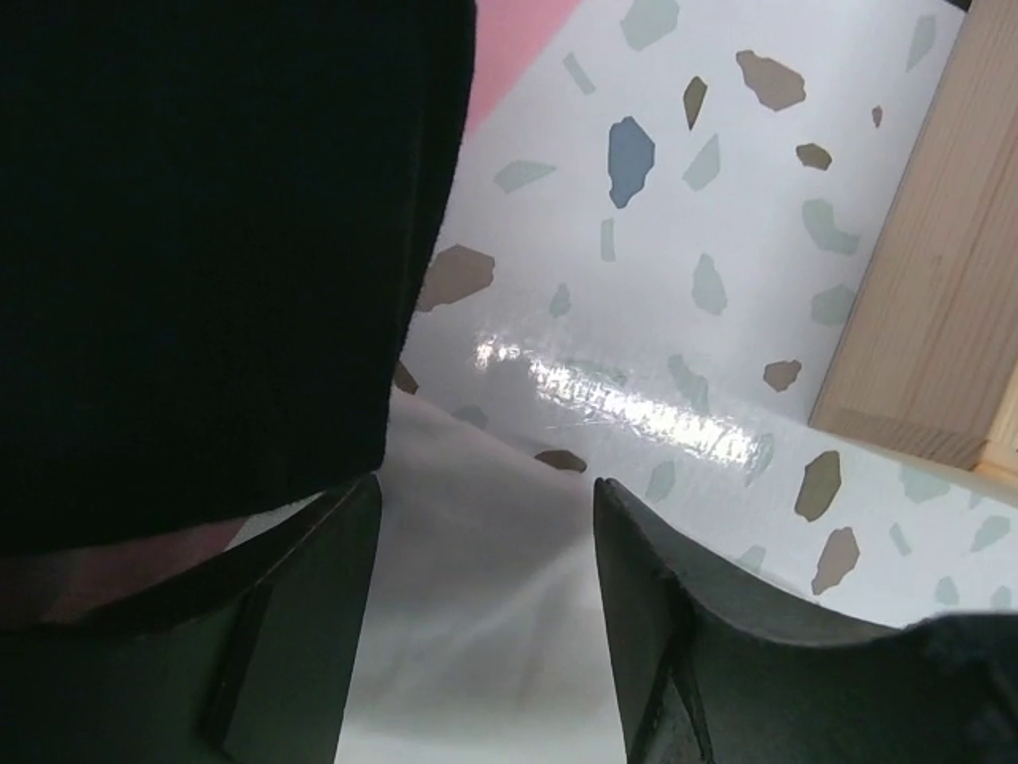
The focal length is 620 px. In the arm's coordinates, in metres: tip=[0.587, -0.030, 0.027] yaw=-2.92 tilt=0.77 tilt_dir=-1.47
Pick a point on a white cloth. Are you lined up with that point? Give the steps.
White cloth: at (477, 639)
Spot straight below the gripper: (482, 480)
Error right in the picture ≈ -0.001 m
Error up in the picture ≈ -0.043 m
Picture right, in the arm's axes = (cos(yaw), sin(yaw)) = (cos(-2.92), sin(-2.92)) = (-0.976, -0.220)
Picture up, in the arm's axes = (-sin(yaw), cos(yaw)) = (0.220, -0.976)
Move = error right * picture right + error up * picture up = -0.001 * (-0.976, -0.220) + (-0.043) * (0.220, -0.976) = (-0.008, 0.042) m
Goal = tip + move = (0.587, -0.030) + (-0.008, 0.042) = (0.579, 0.012) m
Length of the move = sqrt((-0.008)^2 + 0.042^2) = 0.043 m
Lined up (within 0.02 m)? 0.043 >= 0.02, so no
